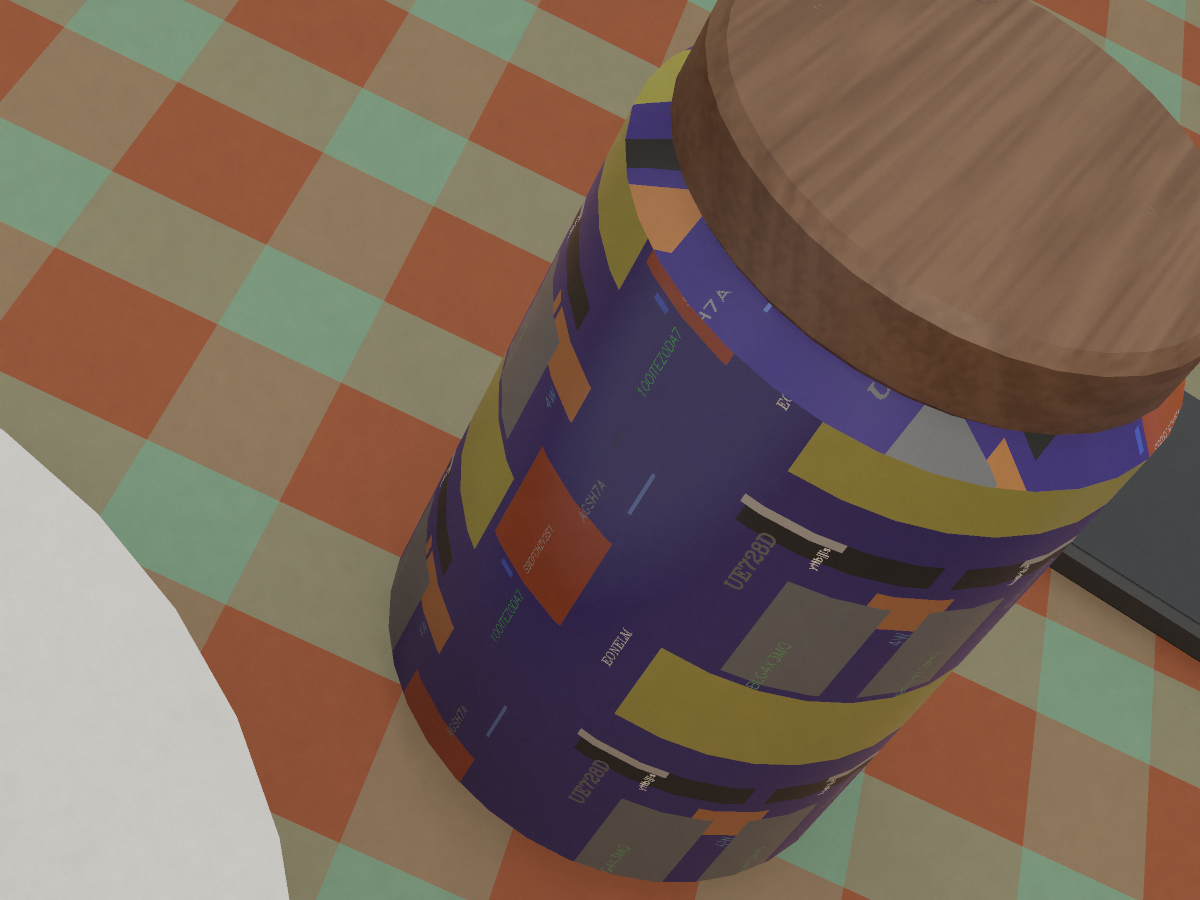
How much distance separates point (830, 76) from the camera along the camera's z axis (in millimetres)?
245

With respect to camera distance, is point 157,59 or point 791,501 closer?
point 791,501

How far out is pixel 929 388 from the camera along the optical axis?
230 millimetres

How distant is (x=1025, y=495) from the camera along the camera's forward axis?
0.241 meters

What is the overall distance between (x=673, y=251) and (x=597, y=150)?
0.648 ft

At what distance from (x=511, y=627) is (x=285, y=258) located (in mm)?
120

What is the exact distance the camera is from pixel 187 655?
281 mm

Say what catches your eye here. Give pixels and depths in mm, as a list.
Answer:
- jar (796, 420): 235 mm

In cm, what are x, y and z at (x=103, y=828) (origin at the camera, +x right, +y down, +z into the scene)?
(-6.9, 5.2, 26.9)

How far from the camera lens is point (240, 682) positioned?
311 millimetres

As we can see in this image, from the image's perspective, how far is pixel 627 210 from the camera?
0.248 m

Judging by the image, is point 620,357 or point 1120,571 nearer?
point 620,357

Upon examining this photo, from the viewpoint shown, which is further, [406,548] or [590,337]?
[406,548]

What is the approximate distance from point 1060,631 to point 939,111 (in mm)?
170

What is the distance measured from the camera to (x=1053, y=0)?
1.829ft

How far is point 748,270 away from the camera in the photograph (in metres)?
0.234

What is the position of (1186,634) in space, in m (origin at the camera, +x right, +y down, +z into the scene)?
(0.119, 0.038, 0.397)

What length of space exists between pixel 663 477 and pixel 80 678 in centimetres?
9.2
